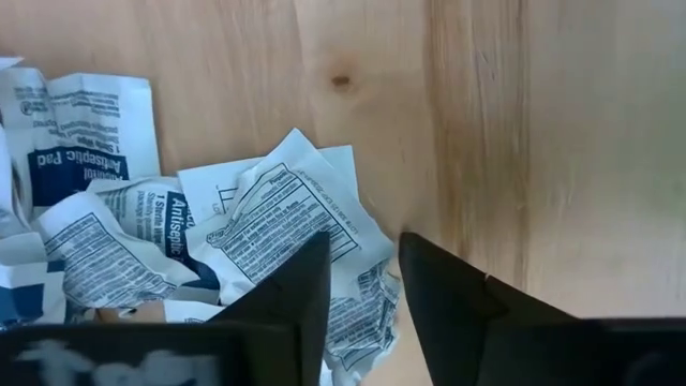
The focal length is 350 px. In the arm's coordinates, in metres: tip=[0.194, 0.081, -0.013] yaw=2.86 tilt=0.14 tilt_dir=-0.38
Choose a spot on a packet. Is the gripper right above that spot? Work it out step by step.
Packet: pixel (364, 281)
Going straight down, the gripper lands at: (375, 248)
Offset right in the picture ≈ -0.003 m
Offset up in the picture ≈ -0.008 m
Picture right, in the arm's axes = (cos(yaw), sin(yaw)) = (cos(2.86), sin(2.86)) = (-0.961, 0.278)
Picture up, in the arm's axes = (-sin(yaw), cos(yaw)) = (-0.278, -0.961)
Move = offset right · picture right + offset up · picture up = -0.003 · (-0.961, 0.278) + (-0.008) · (-0.278, -0.961) = (0.005, 0.007) m
Target = tip + move = (0.194, 0.081) + (0.005, 0.007) = (0.199, 0.088) m
Length of the move = √(0.005² + 0.007²) = 0.009 m
Lined up (within 0.02 m)? 0.009 < 0.02, so yes
